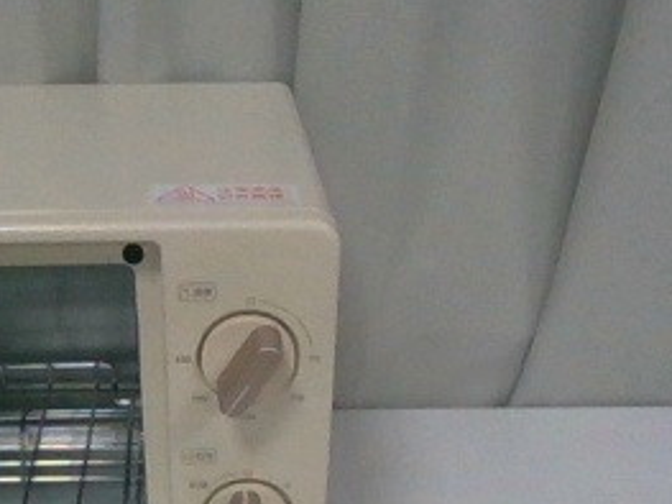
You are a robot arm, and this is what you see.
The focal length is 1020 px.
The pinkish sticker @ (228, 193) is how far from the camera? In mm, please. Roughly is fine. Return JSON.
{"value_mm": 379}
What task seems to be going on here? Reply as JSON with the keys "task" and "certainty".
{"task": "possibly operating a toaster oven, such as turning a knob", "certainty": "low"}
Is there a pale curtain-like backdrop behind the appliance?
Yes, there is.
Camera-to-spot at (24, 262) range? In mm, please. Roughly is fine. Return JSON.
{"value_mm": 354}
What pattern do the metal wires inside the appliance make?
a grid
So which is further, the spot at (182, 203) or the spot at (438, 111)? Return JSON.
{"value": "spot at (438, 111)"}
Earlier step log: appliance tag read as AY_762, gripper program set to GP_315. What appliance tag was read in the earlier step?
AY_762
